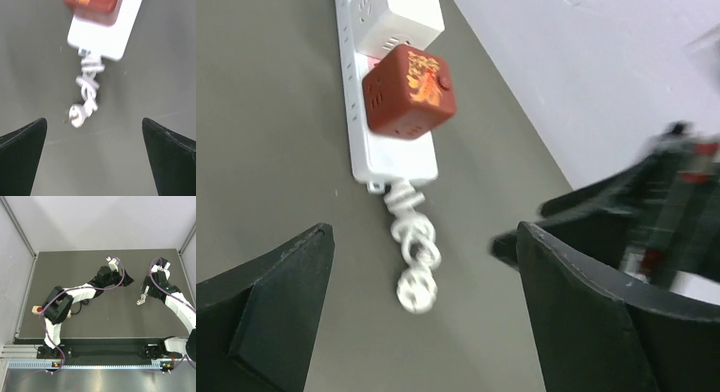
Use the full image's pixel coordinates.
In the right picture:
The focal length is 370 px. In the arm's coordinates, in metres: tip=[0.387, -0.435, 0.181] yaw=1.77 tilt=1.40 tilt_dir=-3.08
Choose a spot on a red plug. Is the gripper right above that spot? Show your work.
Red plug: at (408, 92)
Where the gripper would land: (285, 293)
Offset right in the image ~ 0.035 m
Offset up in the image ~ 0.138 m
Image right, in the arm's axes = (cos(yaw), sin(yaw)) = (cos(1.77), sin(1.77)) = (-0.198, 0.980)
Image up, in the arm's axes = (-sin(yaw), cos(yaw)) = (-0.980, -0.198)
Move = offset right * image right + offset up * image up = 0.035 * (-0.198, 0.980) + 0.138 * (-0.980, -0.198) = (-0.142, 0.007) m
New position = tip + move = (0.387, -0.435) + (-0.142, 0.007) = (0.245, -0.428) m
Length of the move = sqrt((-0.142)**2 + 0.007**2) = 0.142 m
Lined up (within 0.02 m)? 0.142 >= 0.02, so no
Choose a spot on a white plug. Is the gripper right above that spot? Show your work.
White plug: at (402, 9)
Where the gripper would land: (285, 293)
Offset right in the image ~ 0.024 m
Offset up in the image ~ 0.221 m
Image right, in the arm's axes = (cos(yaw), sin(yaw)) = (cos(1.77), sin(1.77)) = (-0.198, 0.980)
Image up, in the arm's axes = (-sin(yaw), cos(yaw)) = (-0.980, -0.198)
Move = offset right * image right + offset up * image up = 0.024 * (-0.198, 0.980) + 0.221 * (-0.980, -0.198) = (-0.221, -0.020) m
New position = tip + move = (0.387, -0.435) + (-0.221, -0.020) = (0.166, -0.455) m
Length of the move = sqrt((-0.221)**2 + (-0.020)**2) = 0.222 m
Lined up (within 0.02 m)? 0.222 >= 0.02, so no
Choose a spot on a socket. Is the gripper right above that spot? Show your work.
Socket: at (393, 157)
Where the gripper would land: (285, 293)
Offset right in the image ~ 0.061 m
Offset up in the image ~ 0.120 m
Image right, in the arm's axes = (cos(yaw), sin(yaw)) = (cos(1.77), sin(1.77)) = (-0.198, 0.980)
Image up, in the arm's axes = (-sin(yaw), cos(yaw)) = (-0.980, -0.198)
Move = offset right * image right + offset up * image up = 0.061 * (-0.198, 0.980) + 0.120 * (-0.980, -0.198) = (-0.130, 0.036) m
New position = tip + move = (0.387, -0.435) + (-0.130, 0.036) = (0.257, -0.399) m
Length of the move = sqrt((-0.130)**2 + 0.036**2) = 0.135 m
Lined up (within 0.02 m)? 0.135 >= 0.02, so no
